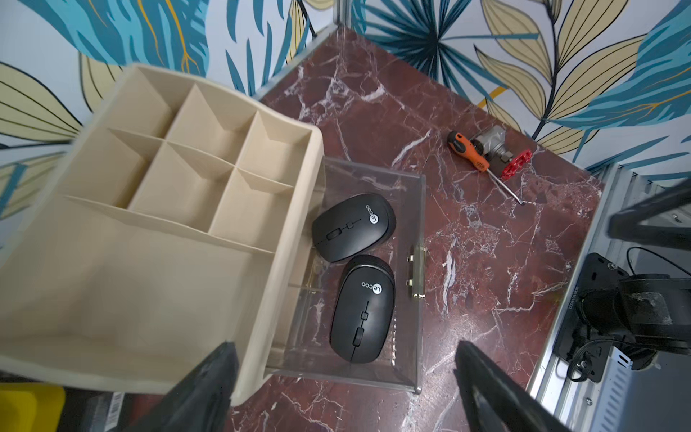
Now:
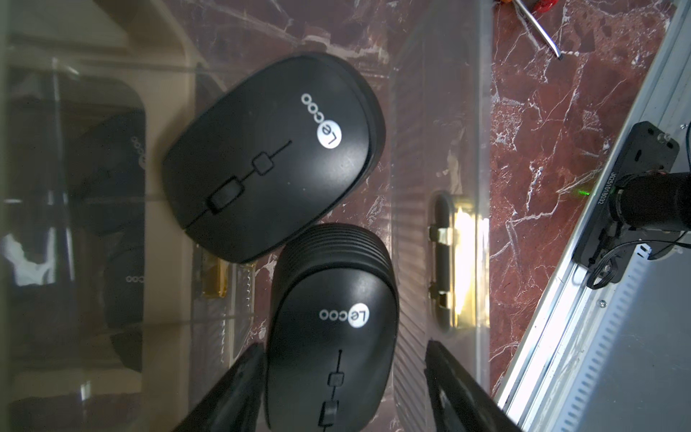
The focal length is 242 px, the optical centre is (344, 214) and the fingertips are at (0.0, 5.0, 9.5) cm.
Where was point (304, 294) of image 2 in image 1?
[356, 275]
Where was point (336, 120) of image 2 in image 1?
[376, 214]
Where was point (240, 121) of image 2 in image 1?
[345, 210]
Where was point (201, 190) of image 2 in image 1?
[325, 232]
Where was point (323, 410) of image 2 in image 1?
[356, 333]
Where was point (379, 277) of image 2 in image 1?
[388, 274]
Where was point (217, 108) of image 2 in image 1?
[335, 206]
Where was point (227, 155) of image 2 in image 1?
[337, 220]
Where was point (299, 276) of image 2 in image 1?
[354, 268]
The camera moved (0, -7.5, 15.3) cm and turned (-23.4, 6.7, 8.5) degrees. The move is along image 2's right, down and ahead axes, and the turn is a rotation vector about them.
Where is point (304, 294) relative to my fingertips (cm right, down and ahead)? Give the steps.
Same point in image 1: (356, 275)
Lens distortion: small
Corrected for the turn = (356, 275) rotated by (23.4, -6.7, -8.5) degrees = (329, 175)
Shift in y = 175 - 294 = -119 px
Pixels from centre = 175 - 214 = -39 px
Depth = (focal length * move down - pixels from centre * move ahead) / shift = (242 * (-7.5) - (-39) * 15.3) / (-119) = (-1815 - (-596.7)) / (-119) = -1218.3 / (-119) = 10.2 cm
Right of the camera ≈ -1.7 cm
Down from the camera ≈ 3.2 cm
From the fingertips = (right, down, depth) - fingertips = (-1.7, 3.2, 10.2) - (0.0, 5.0, 9.5) = (-1.7, -1.8, 0.7) cm
Is that point where the fingertips would close? no
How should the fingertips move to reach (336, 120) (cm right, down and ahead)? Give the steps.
Same point in image 1: (376, 214)
Lens distortion: small, but non-square pixels can throw off triangulation
Estimated depth ≈ 9.1 cm
Right of the camera ≈ -0.3 cm
Down from the camera ≈ -3.3 cm
From the fingertips = (right, down, depth) - fingertips = (-0.3, -3.3, 9.1) - (0.0, 5.0, 9.5) = (-0.3, -8.3, -0.4) cm
Is that point where the fingertips would close? no
